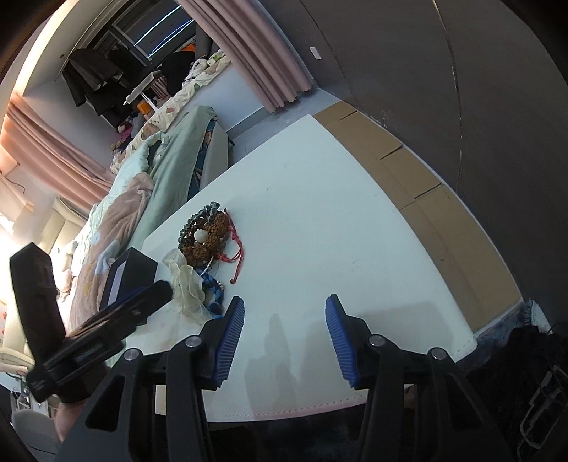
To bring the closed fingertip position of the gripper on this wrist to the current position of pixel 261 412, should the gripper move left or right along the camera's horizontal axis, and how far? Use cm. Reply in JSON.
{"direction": "left", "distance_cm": 1.8}

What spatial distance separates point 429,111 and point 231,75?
4.858 ft

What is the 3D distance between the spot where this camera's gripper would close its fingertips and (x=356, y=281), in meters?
0.054

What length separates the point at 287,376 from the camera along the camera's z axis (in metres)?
0.139

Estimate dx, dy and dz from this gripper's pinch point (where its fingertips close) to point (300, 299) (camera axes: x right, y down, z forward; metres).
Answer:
(0.012, 0.007, 0.037)

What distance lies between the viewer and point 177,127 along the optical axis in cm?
116.5

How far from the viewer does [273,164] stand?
0.940ft

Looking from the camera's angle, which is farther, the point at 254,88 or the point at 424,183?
the point at 254,88

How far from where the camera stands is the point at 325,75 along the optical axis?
3.476ft

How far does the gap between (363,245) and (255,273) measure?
104 mm

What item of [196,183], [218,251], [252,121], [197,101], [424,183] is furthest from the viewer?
[252,121]

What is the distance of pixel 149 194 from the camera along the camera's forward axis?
63.3 centimetres

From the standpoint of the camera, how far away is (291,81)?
4.301 ft

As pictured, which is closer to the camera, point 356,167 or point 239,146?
point 356,167

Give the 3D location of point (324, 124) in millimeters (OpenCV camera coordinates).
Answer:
(231, -680, 1102)

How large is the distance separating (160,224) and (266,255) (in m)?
0.457

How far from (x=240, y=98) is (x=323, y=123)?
0.819 m

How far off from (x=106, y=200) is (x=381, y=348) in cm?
129.9

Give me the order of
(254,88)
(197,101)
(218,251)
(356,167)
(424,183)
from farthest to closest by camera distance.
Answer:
(197,101) > (254,88) > (424,183) > (218,251) > (356,167)

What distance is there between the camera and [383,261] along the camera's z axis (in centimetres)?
14.3

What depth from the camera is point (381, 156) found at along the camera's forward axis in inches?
30.43

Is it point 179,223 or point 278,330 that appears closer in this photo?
point 278,330

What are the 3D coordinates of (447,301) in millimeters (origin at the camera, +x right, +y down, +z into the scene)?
(100, 36, 103)

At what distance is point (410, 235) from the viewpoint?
0.455 ft

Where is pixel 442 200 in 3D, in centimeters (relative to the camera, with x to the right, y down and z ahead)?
(50.6, -13.6, 55.5)

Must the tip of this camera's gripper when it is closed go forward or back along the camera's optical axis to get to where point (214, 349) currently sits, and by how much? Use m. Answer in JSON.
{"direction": "back", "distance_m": 0.055}

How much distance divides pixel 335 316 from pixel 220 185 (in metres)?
0.309
